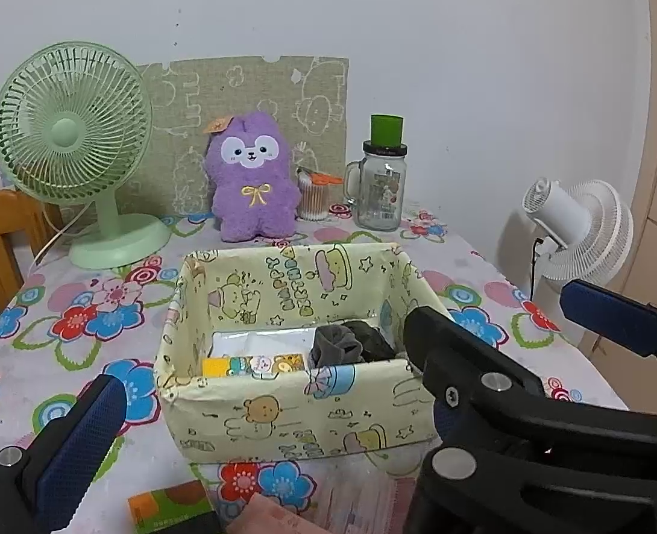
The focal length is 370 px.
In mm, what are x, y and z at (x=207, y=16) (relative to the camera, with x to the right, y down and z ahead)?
(-188, -423, 494)

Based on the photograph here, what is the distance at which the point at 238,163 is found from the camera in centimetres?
53.8

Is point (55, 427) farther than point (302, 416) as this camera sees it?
No

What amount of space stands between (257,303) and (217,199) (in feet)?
0.88

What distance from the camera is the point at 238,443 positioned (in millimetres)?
211

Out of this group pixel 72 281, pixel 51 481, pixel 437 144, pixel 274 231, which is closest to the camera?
pixel 51 481

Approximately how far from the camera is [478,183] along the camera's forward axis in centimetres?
79.3

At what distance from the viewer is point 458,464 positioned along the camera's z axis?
4.9 centimetres

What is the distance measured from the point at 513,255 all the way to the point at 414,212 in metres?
0.42

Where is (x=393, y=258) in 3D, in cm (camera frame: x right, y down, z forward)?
(6.0, -0.8, 33.9)

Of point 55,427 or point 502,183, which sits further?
point 502,183

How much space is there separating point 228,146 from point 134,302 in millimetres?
284

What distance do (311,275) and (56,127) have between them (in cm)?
33.7

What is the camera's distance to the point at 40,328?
0.34 meters

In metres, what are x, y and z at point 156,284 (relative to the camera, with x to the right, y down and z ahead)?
(-0.219, 0.023, 0.438)

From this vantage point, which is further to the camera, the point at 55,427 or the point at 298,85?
the point at 298,85

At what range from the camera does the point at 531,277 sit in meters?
0.78

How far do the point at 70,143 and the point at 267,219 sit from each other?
0.998 feet

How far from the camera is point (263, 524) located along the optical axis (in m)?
0.19

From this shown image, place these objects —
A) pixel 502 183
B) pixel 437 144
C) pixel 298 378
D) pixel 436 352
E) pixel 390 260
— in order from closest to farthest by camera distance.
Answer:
pixel 436 352 → pixel 298 378 → pixel 390 260 → pixel 437 144 → pixel 502 183

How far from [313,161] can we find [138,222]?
336mm

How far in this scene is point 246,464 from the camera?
0.786ft

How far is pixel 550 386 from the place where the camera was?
0.32m
